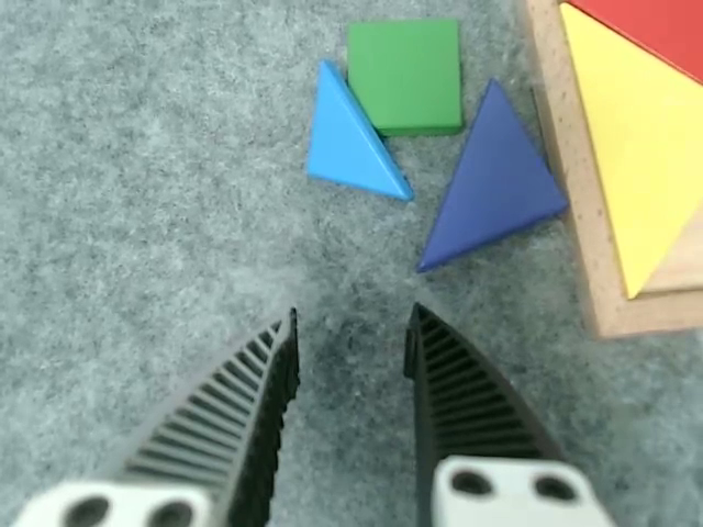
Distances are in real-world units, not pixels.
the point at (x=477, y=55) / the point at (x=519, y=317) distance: 3.5 inches
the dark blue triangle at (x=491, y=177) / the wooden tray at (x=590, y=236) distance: 1.3 inches
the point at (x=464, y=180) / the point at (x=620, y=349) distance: 2.6 inches
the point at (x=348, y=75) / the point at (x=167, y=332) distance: 3.9 inches
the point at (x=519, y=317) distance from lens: 5.8 inches
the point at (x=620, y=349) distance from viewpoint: 5.7 inches
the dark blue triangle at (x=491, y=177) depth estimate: 5.9 inches
